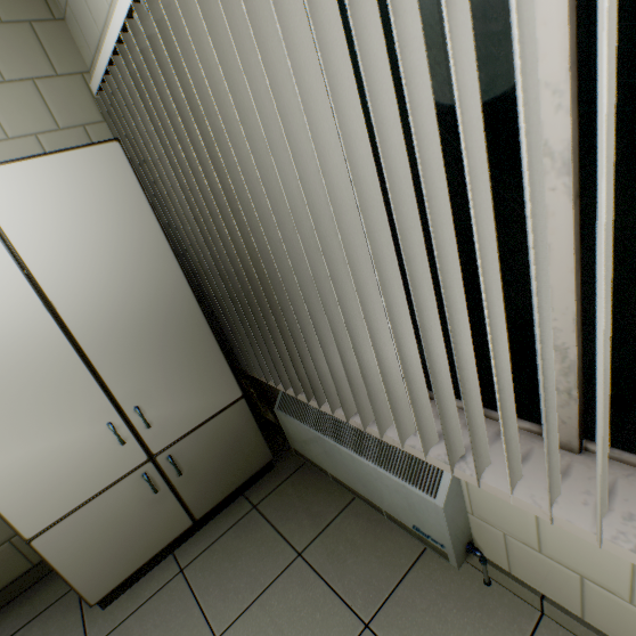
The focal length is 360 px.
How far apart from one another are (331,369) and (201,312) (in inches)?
37.9

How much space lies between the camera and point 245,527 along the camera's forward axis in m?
2.14

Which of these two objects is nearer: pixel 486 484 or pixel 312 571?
pixel 486 484

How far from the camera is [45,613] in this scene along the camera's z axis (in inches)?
80.5

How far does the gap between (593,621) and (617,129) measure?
4.95ft

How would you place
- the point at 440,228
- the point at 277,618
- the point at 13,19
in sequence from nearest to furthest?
1. the point at 440,228
2. the point at 277,618
3. the point at 13,19

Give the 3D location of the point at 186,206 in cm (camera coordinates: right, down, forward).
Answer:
(-64, -53, 182)

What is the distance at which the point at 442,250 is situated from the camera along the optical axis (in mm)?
842

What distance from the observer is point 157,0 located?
123 cm

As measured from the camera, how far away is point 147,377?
1.92 m

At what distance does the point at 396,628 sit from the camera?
1.43 metres

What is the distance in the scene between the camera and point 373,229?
967mm

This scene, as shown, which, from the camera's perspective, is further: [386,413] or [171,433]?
[171,433]

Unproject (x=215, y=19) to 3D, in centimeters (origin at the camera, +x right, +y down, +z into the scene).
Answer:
(-28, -83, 107)

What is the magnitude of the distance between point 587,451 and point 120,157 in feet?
7.21

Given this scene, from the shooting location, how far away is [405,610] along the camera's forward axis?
1.48 m

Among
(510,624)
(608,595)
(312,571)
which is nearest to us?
(608,595)

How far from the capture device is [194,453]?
2.12m

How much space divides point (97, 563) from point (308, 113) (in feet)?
7.53

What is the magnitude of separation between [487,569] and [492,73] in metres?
1.76

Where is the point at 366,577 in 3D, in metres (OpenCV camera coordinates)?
(0.23, 1.22, 1.65)

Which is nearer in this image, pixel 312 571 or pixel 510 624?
pixel 510 624

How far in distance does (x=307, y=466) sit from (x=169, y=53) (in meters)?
2.26
